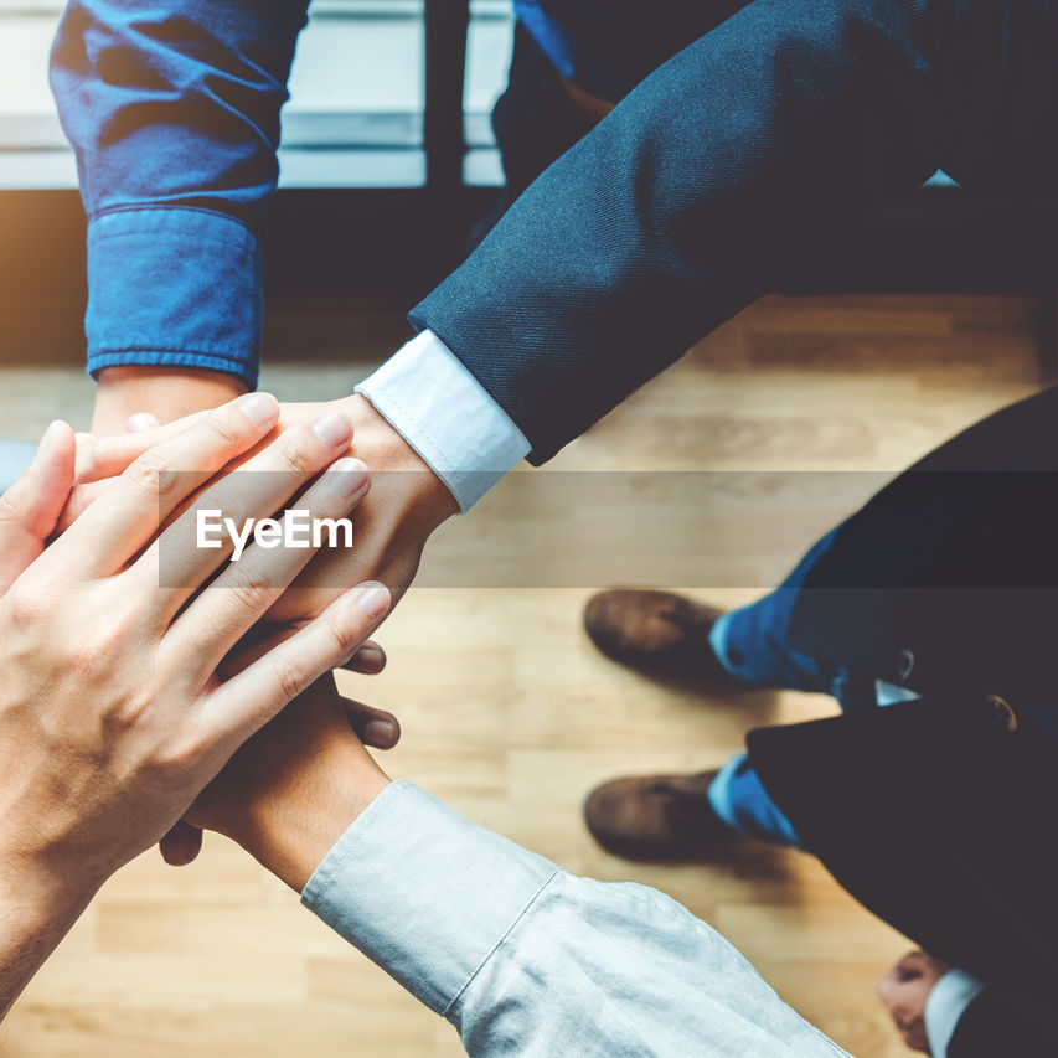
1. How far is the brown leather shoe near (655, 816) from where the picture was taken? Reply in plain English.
The brown leather shoe near (655, 816) sits about 1025mm away.
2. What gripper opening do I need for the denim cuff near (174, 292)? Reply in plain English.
About 109mm across.
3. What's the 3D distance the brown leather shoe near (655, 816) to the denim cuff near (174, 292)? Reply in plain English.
~694mm
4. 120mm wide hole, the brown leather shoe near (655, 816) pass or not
yes
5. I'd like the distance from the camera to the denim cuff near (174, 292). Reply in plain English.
That's 668mm.
